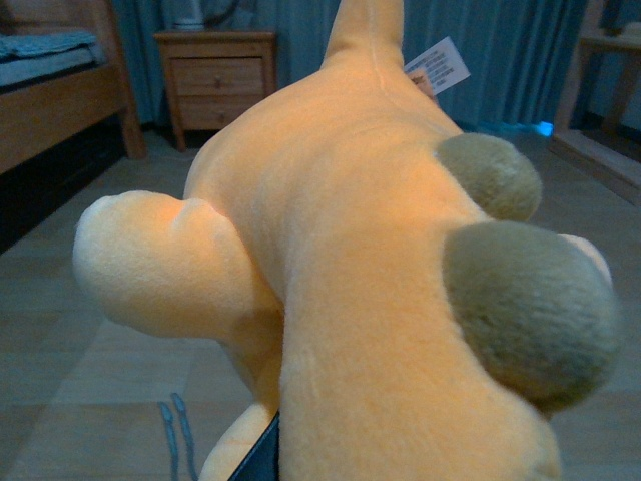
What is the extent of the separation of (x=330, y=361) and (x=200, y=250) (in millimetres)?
62

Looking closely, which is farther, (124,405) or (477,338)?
(124,405)

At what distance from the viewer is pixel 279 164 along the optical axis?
0.103 metres

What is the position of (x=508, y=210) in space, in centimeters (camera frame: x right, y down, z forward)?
(3.4, -0.6, 7.2)

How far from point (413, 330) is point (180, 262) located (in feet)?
0.245

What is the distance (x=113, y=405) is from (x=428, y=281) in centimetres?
81.7

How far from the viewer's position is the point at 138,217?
117mm

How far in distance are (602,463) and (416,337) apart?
787 millimetres

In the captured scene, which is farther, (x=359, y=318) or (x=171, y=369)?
(x=171, y=369)

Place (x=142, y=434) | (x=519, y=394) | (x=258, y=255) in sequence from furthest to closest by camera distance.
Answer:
(x=142, y=434) > (x=258, y=255) > (x=519, y=394)

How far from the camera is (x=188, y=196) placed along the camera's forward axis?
13.2cm

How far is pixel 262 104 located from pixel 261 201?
0.170 ft

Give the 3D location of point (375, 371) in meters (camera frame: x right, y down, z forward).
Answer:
(0.008, 0.020, 0.062)

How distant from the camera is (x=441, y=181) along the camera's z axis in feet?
0.228

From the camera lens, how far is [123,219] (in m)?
0.116

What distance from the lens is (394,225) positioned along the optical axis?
0.065 m

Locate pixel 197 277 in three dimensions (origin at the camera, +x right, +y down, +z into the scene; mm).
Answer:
(-35, 9, 113)

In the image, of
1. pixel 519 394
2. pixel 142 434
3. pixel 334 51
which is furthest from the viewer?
pixel 142 434

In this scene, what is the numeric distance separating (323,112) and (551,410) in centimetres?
9.1

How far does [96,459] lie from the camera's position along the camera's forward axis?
0.635 metres

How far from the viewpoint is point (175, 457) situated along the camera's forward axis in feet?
2.079

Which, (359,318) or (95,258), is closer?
(359,318)

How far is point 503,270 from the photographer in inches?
2.37
